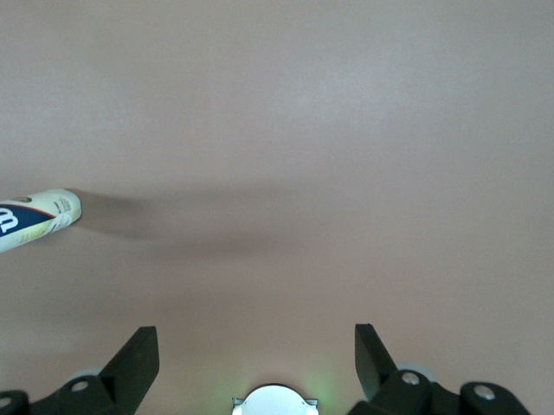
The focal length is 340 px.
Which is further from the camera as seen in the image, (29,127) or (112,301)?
(112,301)

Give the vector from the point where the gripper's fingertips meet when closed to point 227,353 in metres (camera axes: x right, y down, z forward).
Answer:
(-0.099, 0.247, 0.545)

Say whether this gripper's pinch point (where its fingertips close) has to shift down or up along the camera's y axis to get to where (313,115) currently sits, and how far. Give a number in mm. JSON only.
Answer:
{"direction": "up", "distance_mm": 226}

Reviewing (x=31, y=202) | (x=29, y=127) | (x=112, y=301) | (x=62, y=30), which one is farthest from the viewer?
(x=112, y=301)

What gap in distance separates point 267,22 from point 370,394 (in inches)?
23.17

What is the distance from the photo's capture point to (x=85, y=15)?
578mm

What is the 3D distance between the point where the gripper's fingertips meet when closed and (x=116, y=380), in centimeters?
6.7

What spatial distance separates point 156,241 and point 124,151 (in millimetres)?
182

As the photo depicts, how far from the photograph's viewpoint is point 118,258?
673 mm

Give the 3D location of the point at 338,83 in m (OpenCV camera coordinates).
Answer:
(0.104, -0.219, 0.583)

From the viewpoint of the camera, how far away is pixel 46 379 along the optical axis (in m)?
0.743

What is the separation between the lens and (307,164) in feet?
2.019

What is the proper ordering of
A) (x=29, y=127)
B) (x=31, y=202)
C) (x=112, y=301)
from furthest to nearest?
(x=112, y=301)
(x=29, y=127)
(x=31, y=202)

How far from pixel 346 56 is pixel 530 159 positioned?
1.235ft

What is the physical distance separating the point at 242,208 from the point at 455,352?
0.526 meters

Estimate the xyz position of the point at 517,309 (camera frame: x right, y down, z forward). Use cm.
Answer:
(47.1, 19.9, 65.6)

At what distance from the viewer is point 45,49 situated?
1.943 ft

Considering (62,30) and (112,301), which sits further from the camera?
(112,301)

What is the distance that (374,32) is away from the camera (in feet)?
1.846

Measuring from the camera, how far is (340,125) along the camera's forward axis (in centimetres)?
59.8

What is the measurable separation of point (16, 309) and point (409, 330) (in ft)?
2.712

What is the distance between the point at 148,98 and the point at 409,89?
0.464 m

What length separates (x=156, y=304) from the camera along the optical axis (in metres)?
0.691

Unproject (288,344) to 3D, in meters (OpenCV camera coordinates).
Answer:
(0.020, 0.284, 0.697)

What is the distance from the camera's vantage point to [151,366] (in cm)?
14.3

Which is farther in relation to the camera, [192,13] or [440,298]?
[440,298]

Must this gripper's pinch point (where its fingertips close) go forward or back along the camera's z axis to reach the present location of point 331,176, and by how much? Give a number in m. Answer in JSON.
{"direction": "forward", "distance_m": 0.454}
